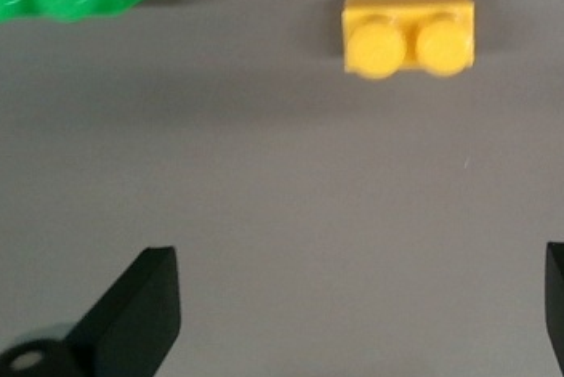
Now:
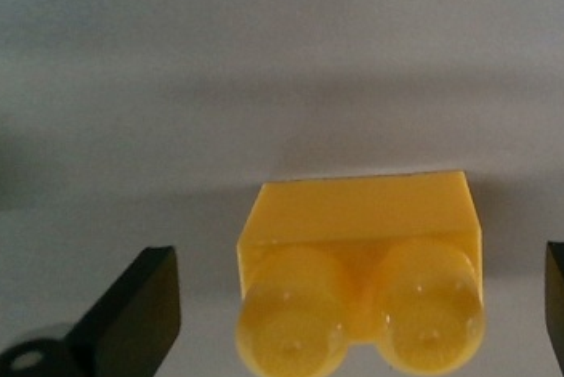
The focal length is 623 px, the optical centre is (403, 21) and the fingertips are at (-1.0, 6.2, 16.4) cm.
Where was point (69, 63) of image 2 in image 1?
out of view
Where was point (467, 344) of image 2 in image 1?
[465, 52]
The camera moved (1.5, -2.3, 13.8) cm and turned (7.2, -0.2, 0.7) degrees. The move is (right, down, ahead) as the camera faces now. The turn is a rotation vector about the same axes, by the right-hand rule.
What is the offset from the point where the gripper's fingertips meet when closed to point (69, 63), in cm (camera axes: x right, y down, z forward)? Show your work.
In image 1: out of view, so can't triangulate
Depth by eye ≈ 18.3 cm
Right of the camera = (x - centre x) × depth / focal length = (69 - 403) × 18.3 / 623 = -9.8 cm
Down from the camera = (y - centre y) × depth / focal length = (63 - 21) × 18.3 / 623 = 1.2 cm
Offset = (right, down, depth) - fingertips = (-9.8, 1.2, 18.3) - (-1.0, 6.2, 16.4) = (-8.8, -5.0, 1.9) cm
If I closed now, would that point be between the fingertips? no
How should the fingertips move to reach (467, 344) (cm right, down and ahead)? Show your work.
In image 1: (465, 52)
Lens distortion: small
Corrected for the turn = (465, 52) rotated by (-7.2, 0.2, -0.7) degrees = (469, 131)
Shift in y = 131 - 344 = -213 px
Pixels from centre = 131 - 21 = 110 px
Depth = (focal length × move down - pixels from centre × move ahead) / shift = (623 × (-2.3) - 110 × 13.8) / (-213) = (-1432.9 - 1518) / (-213) = -2950.9 / (-213) = 13.9 cm
Right of the camera = (x - centre x) × depth / focal length = (467 - 403) × 13.9 / 623 = 1.4 cm
Down from the camera = (y - centre y) × depth / focal length = (344 - 21) × 13.9 / 623 = 7.2 cm
Offset = (right, down, depth) - fingertips = (1.4, 7.2, 13.9) - (-1.0, 6.2, 16.4) = (2.4, 1.0, -2.5) cm
If I closed now, would that point be between the fingertips? maybe
